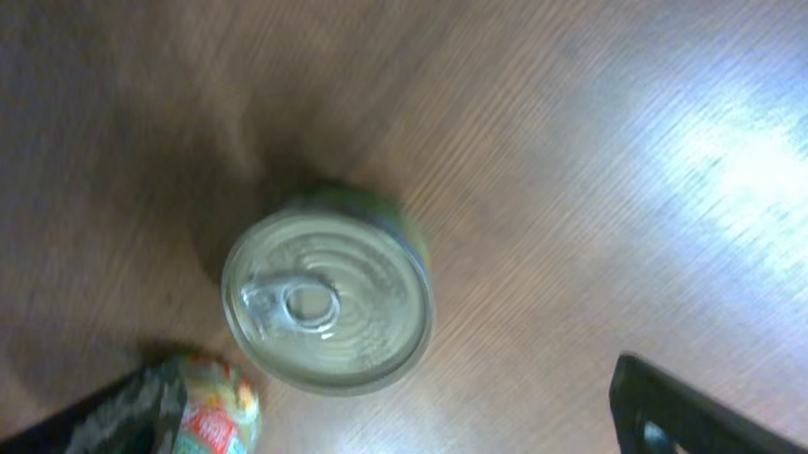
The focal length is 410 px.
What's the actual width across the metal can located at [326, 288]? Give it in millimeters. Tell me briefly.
The metal can located at [326, 288] has a width of 74 millimeters.
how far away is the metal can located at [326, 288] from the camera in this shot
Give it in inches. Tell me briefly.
The estimated depth of the metal can located at [326, 288] from the camera is 6 inches.
